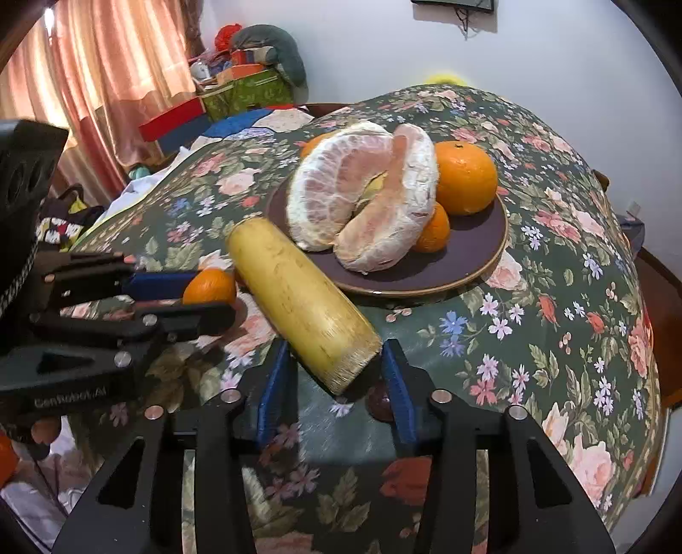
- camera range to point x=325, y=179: 172 millimetres.
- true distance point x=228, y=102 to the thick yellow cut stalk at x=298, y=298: 1658 millimetres.
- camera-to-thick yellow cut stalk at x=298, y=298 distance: 114 millimetres.
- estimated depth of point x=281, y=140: 328 millimetres.
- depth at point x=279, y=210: 207 millimetres.
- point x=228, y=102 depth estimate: 1215 millimetres.
